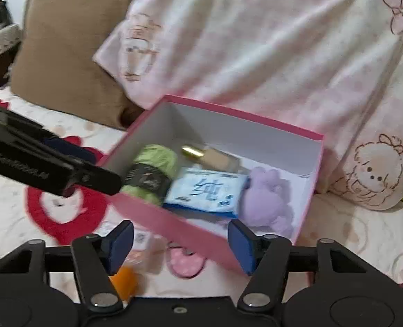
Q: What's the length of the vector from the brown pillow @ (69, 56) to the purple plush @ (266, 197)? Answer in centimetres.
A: 52.6
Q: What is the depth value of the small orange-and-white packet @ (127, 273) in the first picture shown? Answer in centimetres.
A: 30.0
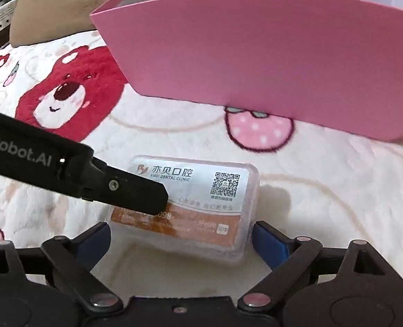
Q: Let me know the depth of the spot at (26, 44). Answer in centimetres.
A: 50.6
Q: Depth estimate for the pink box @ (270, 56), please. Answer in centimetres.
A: 15.8
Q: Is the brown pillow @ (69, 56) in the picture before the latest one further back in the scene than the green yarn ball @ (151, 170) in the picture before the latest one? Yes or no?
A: Yes
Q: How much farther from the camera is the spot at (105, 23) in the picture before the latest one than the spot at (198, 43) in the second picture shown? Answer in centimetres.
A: 27.6
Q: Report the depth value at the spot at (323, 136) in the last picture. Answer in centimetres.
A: 19.2
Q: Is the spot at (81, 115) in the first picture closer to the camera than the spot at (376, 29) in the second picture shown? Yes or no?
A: No
